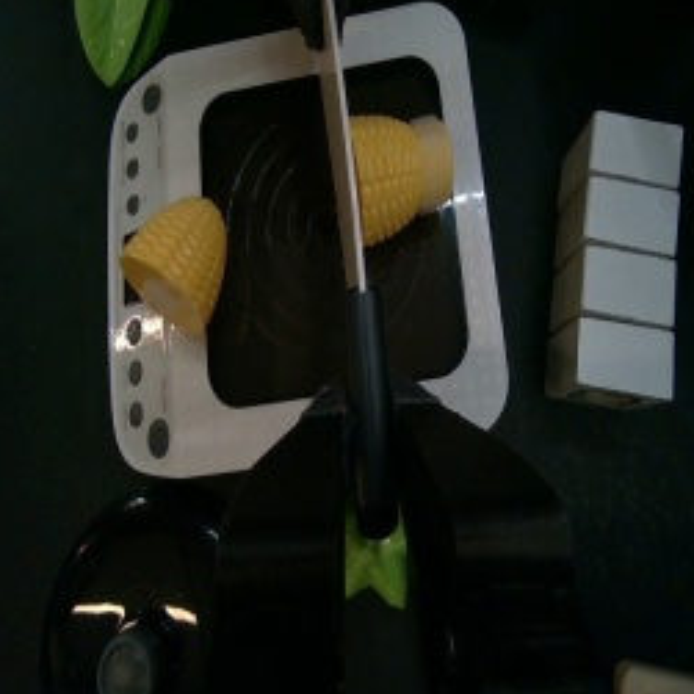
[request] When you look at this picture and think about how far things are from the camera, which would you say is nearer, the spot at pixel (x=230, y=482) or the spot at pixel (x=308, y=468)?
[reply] the spot at pixel (x=308, y=468)
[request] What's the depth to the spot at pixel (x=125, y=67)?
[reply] Roughly 9 in from the viewpoint.
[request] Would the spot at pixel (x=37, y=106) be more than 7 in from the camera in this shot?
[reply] Yep
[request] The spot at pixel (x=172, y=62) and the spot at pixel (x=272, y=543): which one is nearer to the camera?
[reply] The spot at pixel (x=272, y=543) is closest.
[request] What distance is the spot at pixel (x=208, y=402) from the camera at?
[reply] I'd say 7 in.
